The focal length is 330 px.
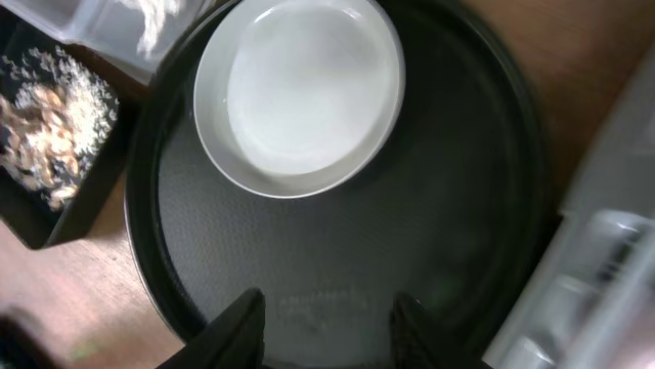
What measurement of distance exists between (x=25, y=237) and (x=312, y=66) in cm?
34.3

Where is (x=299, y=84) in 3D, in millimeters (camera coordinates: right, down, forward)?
(-23, -89, 299)

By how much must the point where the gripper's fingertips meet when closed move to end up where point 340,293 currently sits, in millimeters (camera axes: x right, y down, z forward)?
(13, 56, 180)

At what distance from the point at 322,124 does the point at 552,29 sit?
0.187 m

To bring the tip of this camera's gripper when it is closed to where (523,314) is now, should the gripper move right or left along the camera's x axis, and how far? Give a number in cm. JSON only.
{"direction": "right", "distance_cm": 12.2}

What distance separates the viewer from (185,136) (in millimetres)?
334

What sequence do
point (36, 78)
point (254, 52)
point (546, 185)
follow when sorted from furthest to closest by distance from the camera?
point (36, 78), point (254, 52), point (546, 185)

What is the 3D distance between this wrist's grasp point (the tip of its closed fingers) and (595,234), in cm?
17.6

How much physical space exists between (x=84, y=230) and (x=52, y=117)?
0.135m

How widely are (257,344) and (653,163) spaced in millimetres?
213

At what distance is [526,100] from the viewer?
233mm

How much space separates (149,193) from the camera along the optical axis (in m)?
0.337

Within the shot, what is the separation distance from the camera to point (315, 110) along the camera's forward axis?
293 millimetres

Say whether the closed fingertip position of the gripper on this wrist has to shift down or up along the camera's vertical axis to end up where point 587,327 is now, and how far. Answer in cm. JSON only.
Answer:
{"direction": "down", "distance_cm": 3.4}

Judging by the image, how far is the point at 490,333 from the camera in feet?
0.728

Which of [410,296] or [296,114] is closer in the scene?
[410,296]

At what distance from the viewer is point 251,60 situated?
31.3cm

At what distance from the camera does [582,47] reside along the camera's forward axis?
9.34 inches

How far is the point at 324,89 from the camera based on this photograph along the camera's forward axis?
29.1cm

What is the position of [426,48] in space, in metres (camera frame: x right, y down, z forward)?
(0.083, -0.109, 0.269)

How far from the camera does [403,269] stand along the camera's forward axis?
261mm

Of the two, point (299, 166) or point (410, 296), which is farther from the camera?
point (299, 166)

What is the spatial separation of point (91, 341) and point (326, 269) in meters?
0.282

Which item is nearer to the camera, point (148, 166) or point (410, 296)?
point (410, 296)

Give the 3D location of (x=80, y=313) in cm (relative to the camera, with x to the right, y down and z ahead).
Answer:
(-26.8, 14.2, 36.1)

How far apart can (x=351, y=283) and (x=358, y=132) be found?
0.125 metres

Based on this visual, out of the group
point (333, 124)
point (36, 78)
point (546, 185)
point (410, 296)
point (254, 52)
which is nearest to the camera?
point (546, 185)
